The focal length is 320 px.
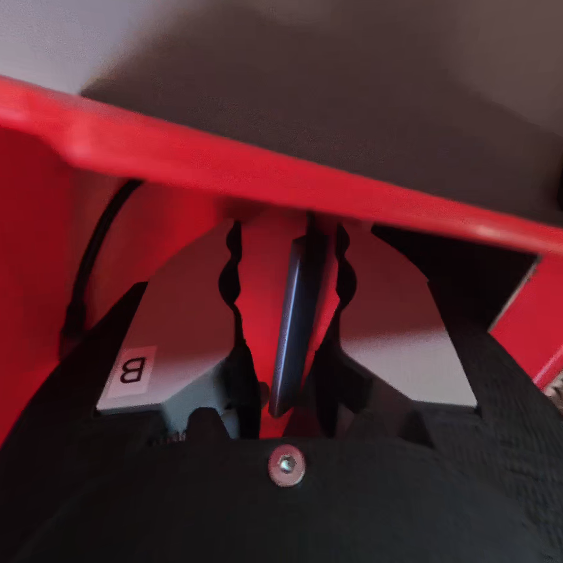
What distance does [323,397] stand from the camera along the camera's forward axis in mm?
195

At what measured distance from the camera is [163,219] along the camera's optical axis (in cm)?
13.4

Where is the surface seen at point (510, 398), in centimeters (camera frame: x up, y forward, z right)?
(-2.2, 6.4, 4.5)

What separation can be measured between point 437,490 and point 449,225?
41 mm

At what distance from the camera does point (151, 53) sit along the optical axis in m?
0.101

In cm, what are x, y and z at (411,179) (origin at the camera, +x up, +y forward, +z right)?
(5.3, 15.5, 6.7)

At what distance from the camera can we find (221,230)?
0.380 feet

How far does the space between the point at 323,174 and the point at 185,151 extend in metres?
0.021

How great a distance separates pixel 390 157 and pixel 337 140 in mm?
29

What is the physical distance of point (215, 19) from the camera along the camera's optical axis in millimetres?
100

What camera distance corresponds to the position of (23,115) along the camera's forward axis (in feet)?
0.116

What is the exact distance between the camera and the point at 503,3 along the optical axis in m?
0.118

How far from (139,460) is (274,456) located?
0.070ft

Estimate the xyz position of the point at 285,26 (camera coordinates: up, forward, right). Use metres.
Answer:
(0.093, 0.105, 0.001)

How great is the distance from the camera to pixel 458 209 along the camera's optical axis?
5.4 cm

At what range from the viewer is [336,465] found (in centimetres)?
5.3
